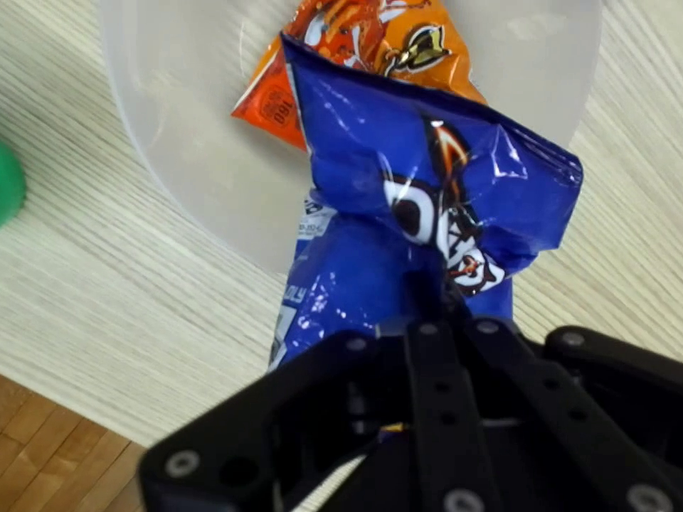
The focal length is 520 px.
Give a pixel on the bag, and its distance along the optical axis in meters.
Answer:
[347,264], 0.160 meters

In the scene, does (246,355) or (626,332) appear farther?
(626,332)

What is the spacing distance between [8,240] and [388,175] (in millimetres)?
248

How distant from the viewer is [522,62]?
0.814 ft

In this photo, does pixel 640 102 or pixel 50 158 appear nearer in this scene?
pixel 50 158

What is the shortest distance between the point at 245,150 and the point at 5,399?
1109 mm

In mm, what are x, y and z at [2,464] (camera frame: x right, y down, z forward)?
(-755, 465, 1152)

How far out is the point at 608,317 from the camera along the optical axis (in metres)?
0.372

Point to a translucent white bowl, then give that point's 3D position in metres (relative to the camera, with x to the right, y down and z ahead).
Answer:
(173, 135), at (-0.075, -0.054, 0.229)

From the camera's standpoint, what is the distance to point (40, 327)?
312 millimetres

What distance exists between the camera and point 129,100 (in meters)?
0.202

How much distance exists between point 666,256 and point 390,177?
29.9cm

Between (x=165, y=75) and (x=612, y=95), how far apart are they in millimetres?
259

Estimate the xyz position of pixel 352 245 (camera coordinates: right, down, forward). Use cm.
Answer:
(0.3, -0.3, 16.1)

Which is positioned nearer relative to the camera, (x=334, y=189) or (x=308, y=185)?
(x=334, y=189)

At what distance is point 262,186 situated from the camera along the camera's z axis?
0.289 metres

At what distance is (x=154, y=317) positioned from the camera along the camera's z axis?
0.321 metres

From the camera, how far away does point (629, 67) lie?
314 mm

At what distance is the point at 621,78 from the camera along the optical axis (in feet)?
1.034
